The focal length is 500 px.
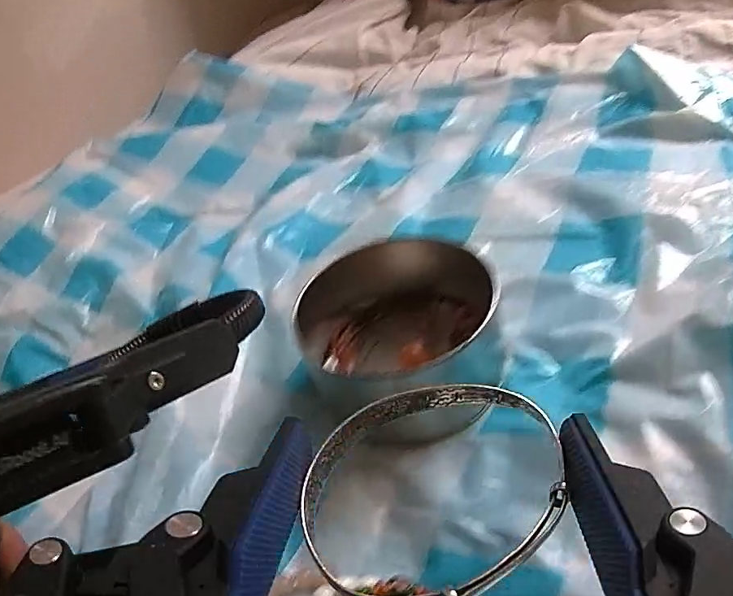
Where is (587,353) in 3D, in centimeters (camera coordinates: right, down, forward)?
(10.6, 2.7, 22.2)

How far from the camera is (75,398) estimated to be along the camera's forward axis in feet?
0.34

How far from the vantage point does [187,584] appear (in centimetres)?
6.6

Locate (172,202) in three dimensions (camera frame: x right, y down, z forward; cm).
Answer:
(-22.2, -10.6, 53.1)

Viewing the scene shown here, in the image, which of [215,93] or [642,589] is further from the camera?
[215,93]

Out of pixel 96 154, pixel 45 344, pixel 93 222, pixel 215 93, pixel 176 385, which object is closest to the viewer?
pixel 176 385

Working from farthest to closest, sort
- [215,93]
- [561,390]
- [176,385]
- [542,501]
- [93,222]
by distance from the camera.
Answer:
[215,93]
[93,222]
[561,390]
[542,501]
[176,385]

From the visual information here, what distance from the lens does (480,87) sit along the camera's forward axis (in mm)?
543

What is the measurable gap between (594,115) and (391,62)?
41.1cm

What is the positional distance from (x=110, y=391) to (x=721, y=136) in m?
0.42

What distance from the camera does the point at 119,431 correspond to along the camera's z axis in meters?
0.11

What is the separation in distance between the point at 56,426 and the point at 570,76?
21.61 inches

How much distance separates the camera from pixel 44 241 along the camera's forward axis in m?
0.45

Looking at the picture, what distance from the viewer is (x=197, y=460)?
24.4 centimetres

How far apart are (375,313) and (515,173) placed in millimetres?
180

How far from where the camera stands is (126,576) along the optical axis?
0.07 meters

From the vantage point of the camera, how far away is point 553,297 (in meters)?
0.26

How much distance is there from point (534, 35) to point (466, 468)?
2.237 feet

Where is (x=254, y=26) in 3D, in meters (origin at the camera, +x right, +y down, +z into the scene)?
(-0.282, -0.634, 1.037)

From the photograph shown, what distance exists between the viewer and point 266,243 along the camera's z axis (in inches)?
15.22

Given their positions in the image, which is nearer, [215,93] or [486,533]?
[486,533]

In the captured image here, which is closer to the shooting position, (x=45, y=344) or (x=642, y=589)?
(x=642, y=589)

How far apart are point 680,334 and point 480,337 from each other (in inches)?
3.52
